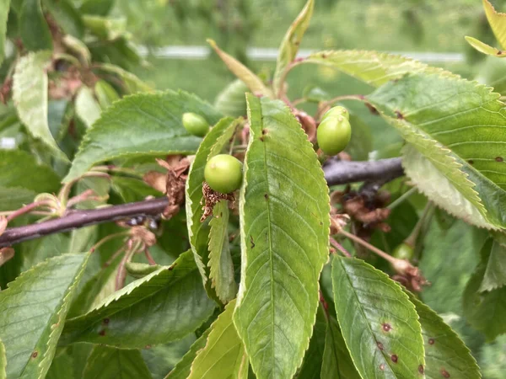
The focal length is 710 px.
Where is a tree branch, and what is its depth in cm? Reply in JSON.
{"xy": [362, 171], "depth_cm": 22.9}
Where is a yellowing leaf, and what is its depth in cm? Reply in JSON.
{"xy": [34, 97], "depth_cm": 27.8}
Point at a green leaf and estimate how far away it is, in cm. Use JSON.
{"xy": [196, 190], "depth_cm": 19.4}
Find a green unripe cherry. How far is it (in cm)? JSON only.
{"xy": [333, 134], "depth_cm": 19.1}
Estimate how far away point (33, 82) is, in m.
0.283
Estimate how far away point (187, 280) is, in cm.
20.7
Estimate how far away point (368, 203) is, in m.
0.241
